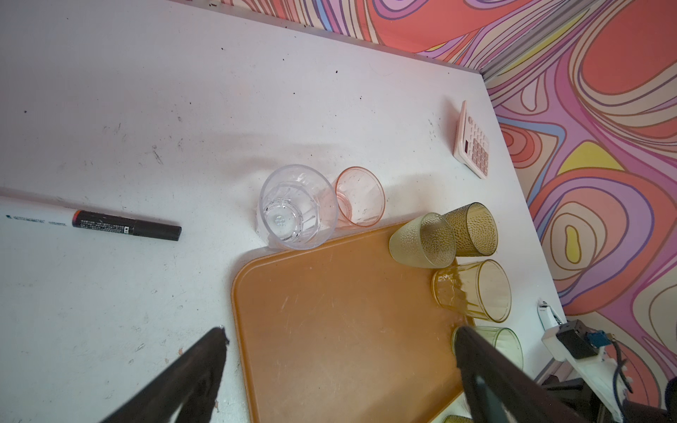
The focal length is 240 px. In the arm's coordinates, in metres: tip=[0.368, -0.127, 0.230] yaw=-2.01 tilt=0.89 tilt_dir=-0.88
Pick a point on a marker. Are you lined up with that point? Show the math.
Marker: at (156, 230)
Spot straight below the gripper: (251, 310)
Offset right in the picture ≈ -0.102 m
Offset up in the picture ≈ 0.076 m
Picture right, in the arm's axes = (cos(yaw), sin(yaw)) = (cos(-2.01), sin(-2.01)) = (-0.425, -0.905)
Picture up, in the arm's axes = (-sin(yaw), cos(yaw)) = (0.905, -0.425)
Move = offset right · picture right + offset up · picture up = -0.102 · (-0.425, -0.905) + 0.076 · (0.905, -0.425) = (0.112, 0.060) m
New position = tip + move = (0.368, -0.127) + (0.112, 0.060) = (0.480, -0.067) m
Distance to move = √(0.112² + 0.060²) = 0.127 m
Lined up (within 0.02 m)? 0.127 ≥ 0.02, so no
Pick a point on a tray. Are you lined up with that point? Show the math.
Tray: at (344, 326)
Spot straight below the gripper: (251, 310)
Offset right in the picture ≈ 0.123 m
Offset up in the picture ≈ -0.024 m
Picture right, in the arm's axes = (cos(yaw), sin(yaw)) = (cos(-2.01), sin(-2.01)) = (-0.425, -0.905)
Picture up, in the arm's axes = (-sin(yaw), cos(yaw)) = (0.905, -0.425)
Move = offset right · picture right + offset up · picture up = 0.123 · (-0.425, -0.905) + (-0.024) · (0.905, -0.425) = (-0.074, -0.101) m
New position = tip + move = (0.368, -0.127) + (-0.074, -0.101) = (0.294, -0.228) m
Distance to move = √((-0.074)² + (-0.101)²) = 0.125 m
Lined up (within 0.02 m)? 0.125 ≥ 0.02, so no
